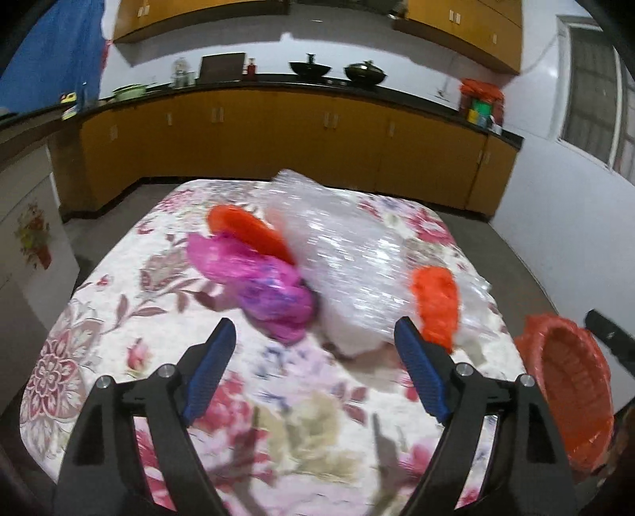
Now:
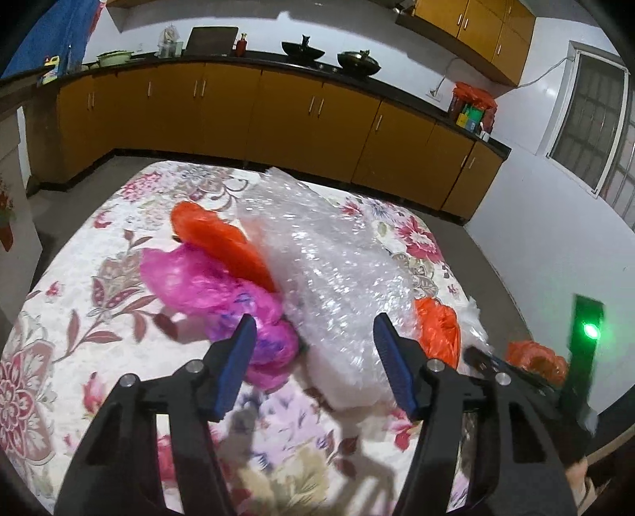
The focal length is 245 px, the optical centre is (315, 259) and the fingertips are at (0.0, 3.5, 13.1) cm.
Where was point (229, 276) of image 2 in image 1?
[256, 254]
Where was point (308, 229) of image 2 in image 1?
[318, 212]
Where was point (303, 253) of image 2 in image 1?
[315, 231]
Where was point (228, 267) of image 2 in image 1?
[255, 247]
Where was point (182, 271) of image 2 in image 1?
[219, 251]
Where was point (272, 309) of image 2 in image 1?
[292, 275]
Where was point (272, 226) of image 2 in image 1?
[289, 212]
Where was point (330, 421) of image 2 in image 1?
[342, 371]
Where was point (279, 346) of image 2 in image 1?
[299, 303]
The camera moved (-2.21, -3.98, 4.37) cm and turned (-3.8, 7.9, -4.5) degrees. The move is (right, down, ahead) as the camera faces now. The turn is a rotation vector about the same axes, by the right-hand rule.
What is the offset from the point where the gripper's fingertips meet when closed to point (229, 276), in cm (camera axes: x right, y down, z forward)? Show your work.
In image 1: (256, 254)
Lens distortion: small
Corrected for the turn = (256, 254) rotated by (3.8, -7.9, 4.5) degrees = (220, 231)
Parallax in y = 231 - 276 = -45 px
Pixels from centre = 231 - 259 = -28 px
Depth = (focal length × move down - pixels from centre × move ahead) / parallax = (245 × (-3.98) - (-28) × 4.37) / (-45) = (-975.1 - (-122.36)) / (-45) = -852.74 / (-45) = 18.9 cm
Right of the camera ≈ -7.1 cm
Down from the camera ≈ 1.5 cm
Offset = (right, down, depth) - fingertips = (-7.1, 1.5, 18.9) - (0.0, 3.5, 13.1) = (-7.1, -2.0, 5.8) cm
Is that point where the fingertips would close? no
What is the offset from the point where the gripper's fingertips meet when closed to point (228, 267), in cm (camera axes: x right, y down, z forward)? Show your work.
In image 1: (255, 247)
Lens distortion: small
Corrected for the turn = (255, 247) rotated by (3.8, -7.9, 4.5) degrees = (219, 223)
Parallax in y = 223 - 267 = -44 px
Pixels from centre = 223 - 259 = -36 px
Depth = (focal length × move down - pixels from centre × move ahead) / parallax = (245 × (-3.98) - (-36) × 4.37) / (-44) = (-975.1 - (-157.32)) / (-44) = -817.78 / (-44) = 18.6 cm
Right of the camera ≈ -7.0 cm
Down from the camera ≈ 0.7 cm
Offset = (right, down, depth) - fingertips = (-7.0, 0.7, 18.6) - (0.0, 3.5, 13.1) = (-7.0, -2.8, 5.5) cm
Is that point where the fingertips would close? no
